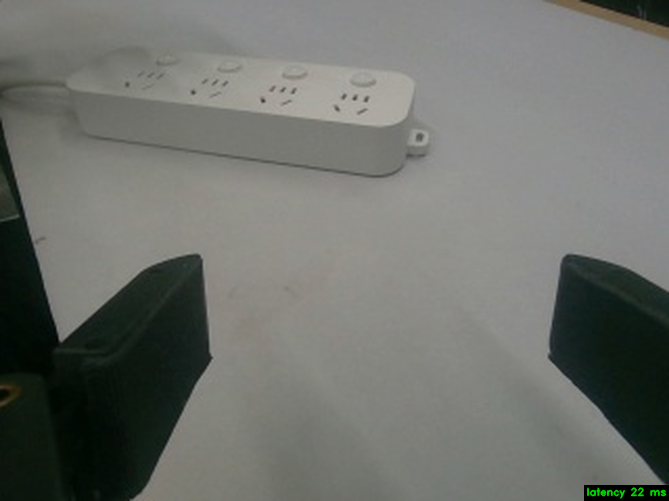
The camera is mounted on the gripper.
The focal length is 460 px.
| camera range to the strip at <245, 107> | 0.24 metres |
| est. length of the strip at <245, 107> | 0.22 metres |
